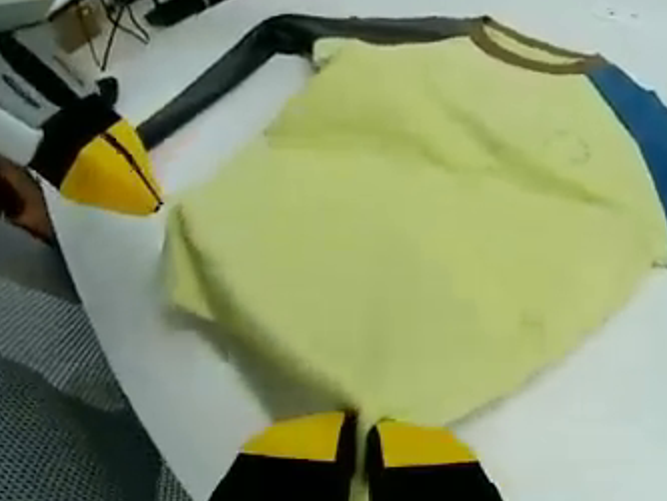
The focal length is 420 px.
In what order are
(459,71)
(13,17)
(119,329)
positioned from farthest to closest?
(459,71), (119,329), (13,17)

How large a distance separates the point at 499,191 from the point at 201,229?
0.168m

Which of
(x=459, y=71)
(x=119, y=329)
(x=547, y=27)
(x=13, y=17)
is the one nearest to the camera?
(x=13, y=17)

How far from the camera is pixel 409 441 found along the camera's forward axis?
95 millimetres

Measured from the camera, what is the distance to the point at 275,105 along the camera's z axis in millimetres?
341

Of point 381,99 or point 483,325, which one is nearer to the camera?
point 483,325

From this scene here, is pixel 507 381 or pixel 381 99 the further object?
pixel 381 99

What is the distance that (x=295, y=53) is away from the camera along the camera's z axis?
392 mm

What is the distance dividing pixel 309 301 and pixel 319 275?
0.054 ft

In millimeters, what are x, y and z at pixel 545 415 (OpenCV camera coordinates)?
(95, 77, 165)

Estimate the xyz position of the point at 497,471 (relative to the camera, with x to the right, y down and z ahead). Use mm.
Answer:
(70, 97, 156)

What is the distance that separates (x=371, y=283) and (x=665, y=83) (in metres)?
0.350

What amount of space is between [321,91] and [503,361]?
0.195 metres

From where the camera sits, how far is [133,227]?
28.7 cm

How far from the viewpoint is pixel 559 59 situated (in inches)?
12.32

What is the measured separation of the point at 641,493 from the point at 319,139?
0.892 ft

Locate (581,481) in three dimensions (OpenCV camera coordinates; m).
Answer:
(0.107, 0.104, 0.142)

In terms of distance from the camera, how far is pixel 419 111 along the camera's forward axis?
25.2cm

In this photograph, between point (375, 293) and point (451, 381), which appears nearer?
point (451, 381)

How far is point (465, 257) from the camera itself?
0.650ft

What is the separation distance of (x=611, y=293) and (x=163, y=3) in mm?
3717

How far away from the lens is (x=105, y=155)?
168 millimetres

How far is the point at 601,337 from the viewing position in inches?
7.01
